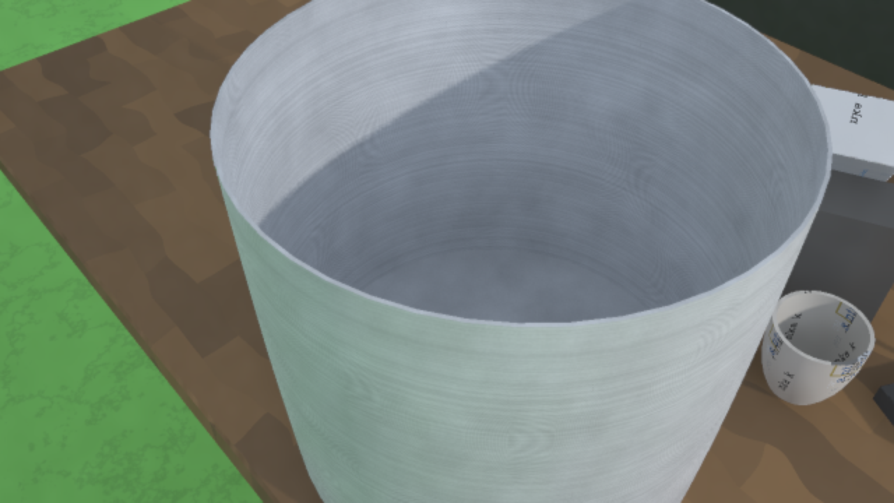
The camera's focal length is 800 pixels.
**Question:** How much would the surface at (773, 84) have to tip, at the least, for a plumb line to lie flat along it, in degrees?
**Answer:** 0

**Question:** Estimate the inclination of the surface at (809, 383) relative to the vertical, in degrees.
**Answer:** 6

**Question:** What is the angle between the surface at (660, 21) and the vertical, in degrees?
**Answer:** 0

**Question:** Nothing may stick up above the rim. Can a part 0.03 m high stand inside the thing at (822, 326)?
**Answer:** yes

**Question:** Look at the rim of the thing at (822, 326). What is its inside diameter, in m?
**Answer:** 0.05

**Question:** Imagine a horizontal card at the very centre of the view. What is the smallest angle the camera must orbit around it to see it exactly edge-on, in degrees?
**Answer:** 45

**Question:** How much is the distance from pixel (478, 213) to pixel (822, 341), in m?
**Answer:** 0.21

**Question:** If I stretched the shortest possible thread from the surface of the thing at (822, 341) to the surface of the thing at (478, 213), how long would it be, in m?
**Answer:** 0.03

